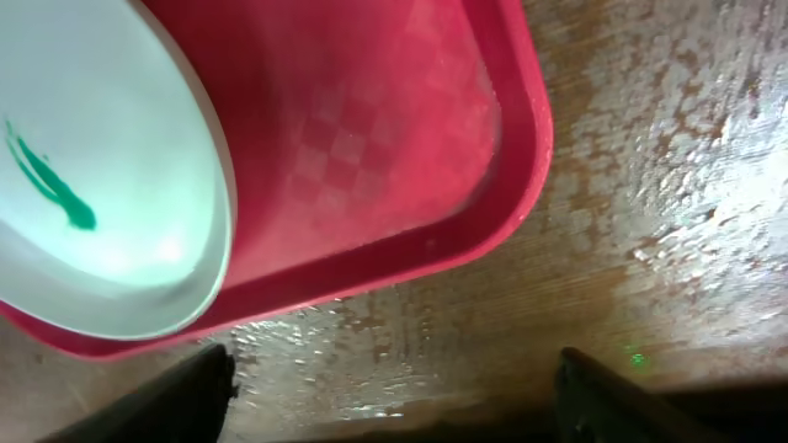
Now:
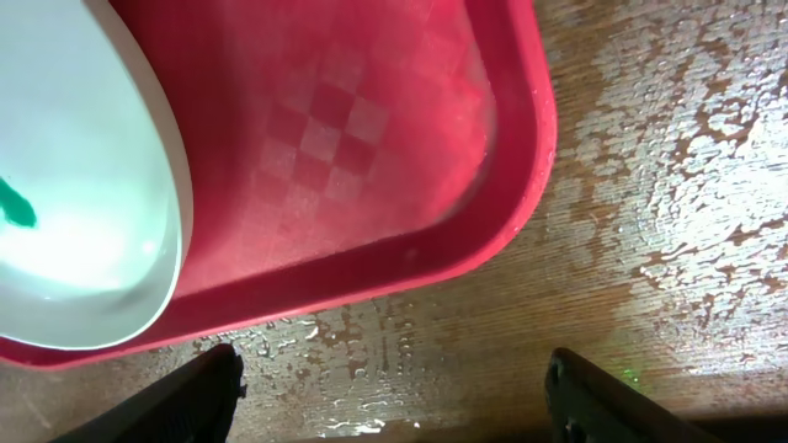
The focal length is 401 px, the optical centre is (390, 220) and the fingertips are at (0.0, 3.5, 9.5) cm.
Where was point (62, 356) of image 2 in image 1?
[114, 346]
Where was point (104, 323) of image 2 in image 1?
[151, 315]
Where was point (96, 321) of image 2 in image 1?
[145, 313]
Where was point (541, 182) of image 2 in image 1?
[541, 177]
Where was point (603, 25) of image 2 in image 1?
[590, 41]
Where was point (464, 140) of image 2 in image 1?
[474, 143]
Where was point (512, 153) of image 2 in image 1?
[516, 152]
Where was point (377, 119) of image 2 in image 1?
[397, 127]
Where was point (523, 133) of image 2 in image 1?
[525, 135]
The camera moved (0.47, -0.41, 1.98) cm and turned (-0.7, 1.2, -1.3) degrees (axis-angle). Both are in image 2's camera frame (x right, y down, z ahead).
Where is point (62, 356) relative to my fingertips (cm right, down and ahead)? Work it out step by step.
In image 1: (114, 346)
Lens distortion: small
With the camera's turn undone = (114, 346) rotated by (0.7, -1.2, 1.3) degrees = (100, 336)
Parallax in x = 100 - 62 = 38 px
Pixels from centre = 100 - 390 = -290 px
Depth = (focal length * move right - pixels from centre * move ahead) / parallax = (401 * 0.47 - (-290) * 1.98) / 38 = (188.47 - (-574.2)) / 38 = 762.67 / 38 = 20.1 cm
Right of the camera ~ -16.7 cm
Down from the camera ~ 6.9 cm
Offset = (right, down, depth) - fingertips = (-16.7, 6.9, 20.1) - (0.0, 3.5, 9.5) = (-16.7, 3.4, 10.6) cm
Between the fingers? no
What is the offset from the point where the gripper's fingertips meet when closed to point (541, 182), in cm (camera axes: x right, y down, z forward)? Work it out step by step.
In image 1: (541, 177)
Lens distortion: small
With the camera's turn undone = (541, 177) rotated by (0.7, -1.2, 1.3) degrees = (533, 176)
Parallax in x = 533 - 541 = -8 px, too small to triangulate
Estimated depth ~ 11.2 cm
Right of the camera = (x - centre x) * depth / focal length = (541 - 390) * 11.2 / 401 = 4.2 cm
Down from the camera = (y - centre y) * depth / focal length = (182 - 220) * 11.2 / 401 = -1.1 cm
Offset = (right, down, depth) - fingertips = (4.2, -1.1, 11.2) - (0.0, 3.5, 9.5) = (4.2, -4.6, 1.7) cm
Between the fingers? no
